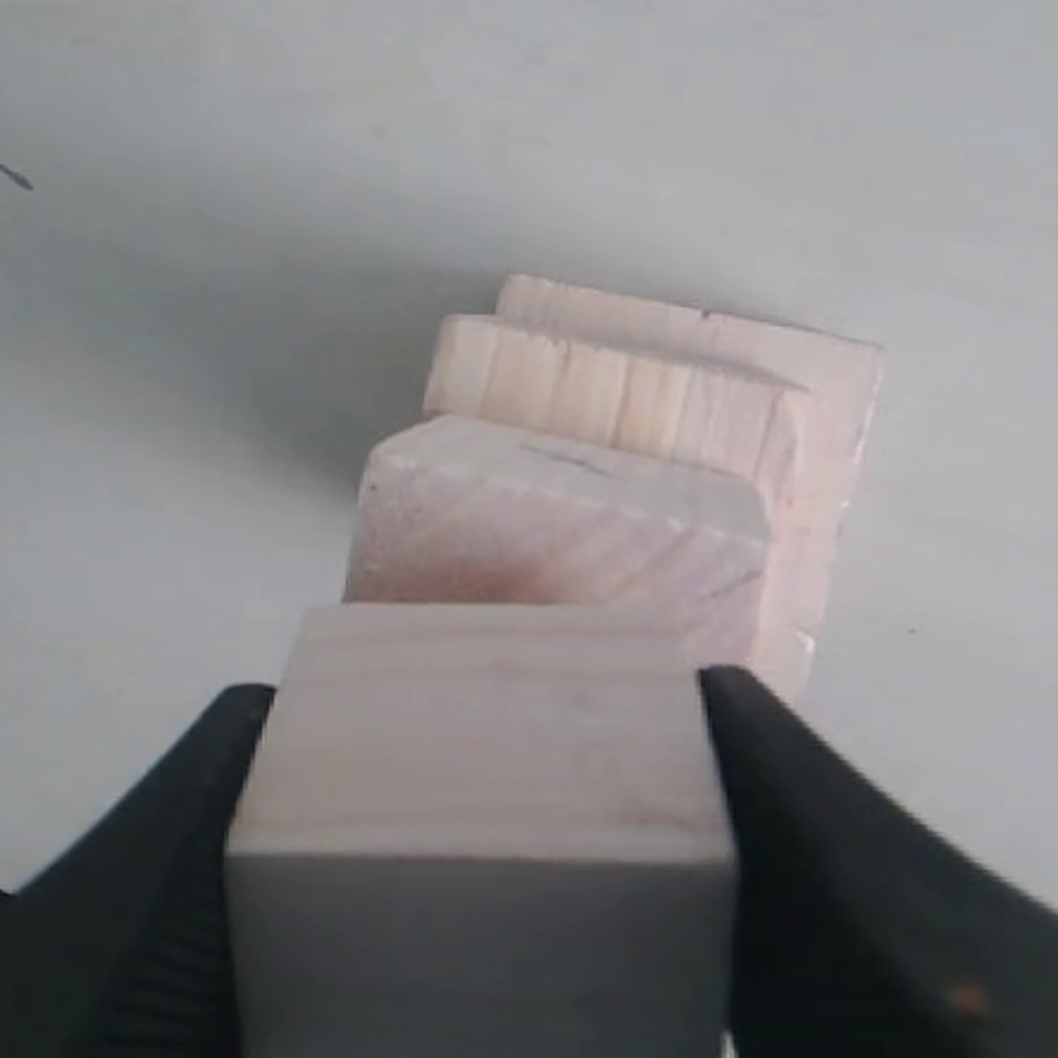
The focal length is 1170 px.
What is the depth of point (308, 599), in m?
0.349
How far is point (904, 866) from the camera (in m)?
0.080
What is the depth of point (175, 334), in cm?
34.7
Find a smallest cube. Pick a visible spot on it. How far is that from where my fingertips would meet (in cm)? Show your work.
Where the fingertips would meet: pixel (481, 770), depth ≈ 12.0 cm
Smallest cube: pixel (482, 854), depth ≈ 9.6 cm
Forward = object depth - fingertip depth = 9.6 - 12.0 = -2.4 cm
Right of the fingertips ≈ 0.0 cm
Down from the fingertips ≈ 0.0 cm
Total distance = √(forward² + right² + down²) = √((-2.4)² + 0.0² + 0.0²) = 2.4 cm
